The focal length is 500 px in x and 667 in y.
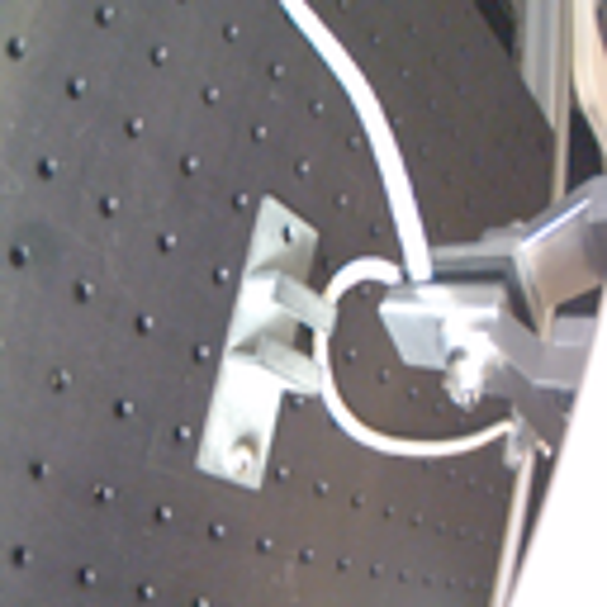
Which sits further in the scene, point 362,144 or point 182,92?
point 362,144

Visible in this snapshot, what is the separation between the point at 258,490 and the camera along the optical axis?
8.21 inches

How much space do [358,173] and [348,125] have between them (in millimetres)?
18

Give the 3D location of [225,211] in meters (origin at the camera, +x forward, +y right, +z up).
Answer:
(0.200, -0.030, 0.029)

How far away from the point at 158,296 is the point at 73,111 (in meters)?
0.060

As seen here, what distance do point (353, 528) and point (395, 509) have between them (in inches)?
1.25

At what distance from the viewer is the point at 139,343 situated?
17.8cm

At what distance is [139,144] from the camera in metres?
0.178

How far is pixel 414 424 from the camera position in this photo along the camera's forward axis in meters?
0.269

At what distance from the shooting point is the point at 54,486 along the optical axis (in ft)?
0.520

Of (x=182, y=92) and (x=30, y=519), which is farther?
(x=182, y=92)

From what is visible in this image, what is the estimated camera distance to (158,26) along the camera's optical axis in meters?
0.181

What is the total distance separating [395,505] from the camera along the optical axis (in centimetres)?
26.0

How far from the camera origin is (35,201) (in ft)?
0.509

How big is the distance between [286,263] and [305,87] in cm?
6.3

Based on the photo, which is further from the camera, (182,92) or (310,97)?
(310,97)

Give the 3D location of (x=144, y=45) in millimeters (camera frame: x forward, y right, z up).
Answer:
(178, -60, 75)
